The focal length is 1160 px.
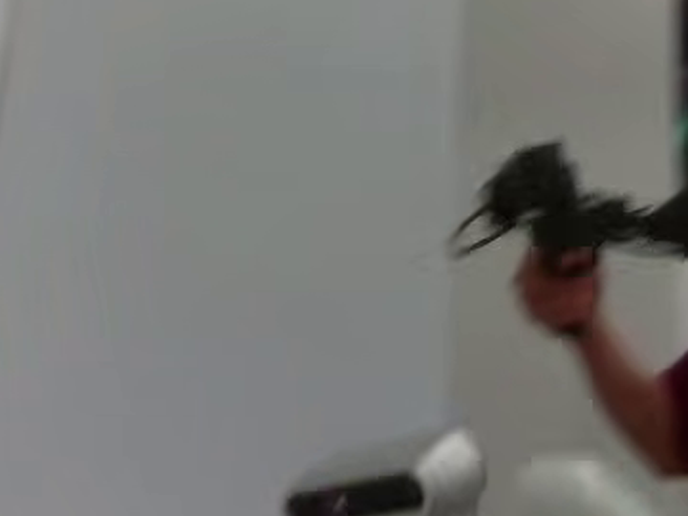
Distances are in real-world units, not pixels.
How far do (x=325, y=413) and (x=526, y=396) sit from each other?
1046 millimetres

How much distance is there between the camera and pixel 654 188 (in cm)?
195.5

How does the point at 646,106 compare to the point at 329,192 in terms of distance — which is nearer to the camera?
the point at 329,192

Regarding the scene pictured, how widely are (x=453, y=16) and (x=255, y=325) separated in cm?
30.7

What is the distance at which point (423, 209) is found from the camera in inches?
36.78

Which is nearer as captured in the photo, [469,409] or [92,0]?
[92,0]

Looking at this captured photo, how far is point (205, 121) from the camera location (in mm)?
959

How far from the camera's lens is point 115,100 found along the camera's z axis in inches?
38.05

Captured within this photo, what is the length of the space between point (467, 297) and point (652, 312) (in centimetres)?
29.6

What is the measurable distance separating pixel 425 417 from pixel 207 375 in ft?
0.56

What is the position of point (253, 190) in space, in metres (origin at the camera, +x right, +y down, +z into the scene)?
(-0.074, -0.055, 0.945)

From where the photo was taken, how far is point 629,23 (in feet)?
6.62

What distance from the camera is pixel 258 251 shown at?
93.5 cm

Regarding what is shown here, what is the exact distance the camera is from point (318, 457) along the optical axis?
0.90m

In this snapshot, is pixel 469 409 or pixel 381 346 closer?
pixel 381 346

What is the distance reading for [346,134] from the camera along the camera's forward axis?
3.118 feet

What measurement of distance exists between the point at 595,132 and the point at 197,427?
1.25 meters

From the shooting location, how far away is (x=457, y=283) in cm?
195.2

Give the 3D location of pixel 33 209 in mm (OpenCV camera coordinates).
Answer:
(-257, -40, 951)

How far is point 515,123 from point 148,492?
1251 mm

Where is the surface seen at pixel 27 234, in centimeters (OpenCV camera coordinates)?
(-26.0, -1.9, 94.7)
